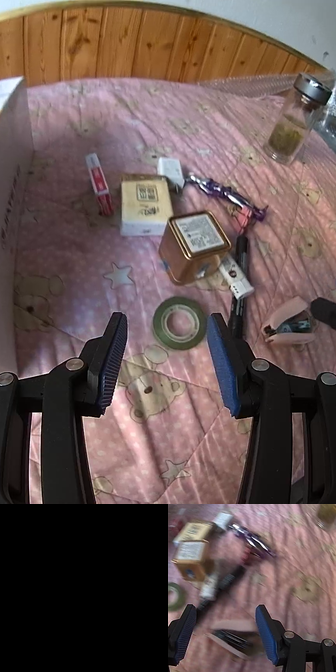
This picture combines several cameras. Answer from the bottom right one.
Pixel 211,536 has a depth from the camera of 0.261 meters.
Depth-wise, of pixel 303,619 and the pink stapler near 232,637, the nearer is the pink stapler near 232,637.
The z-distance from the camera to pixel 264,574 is 0.233 meters.
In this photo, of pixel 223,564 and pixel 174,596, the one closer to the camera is pixel 174,596.
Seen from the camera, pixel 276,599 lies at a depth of 0.215 meters.
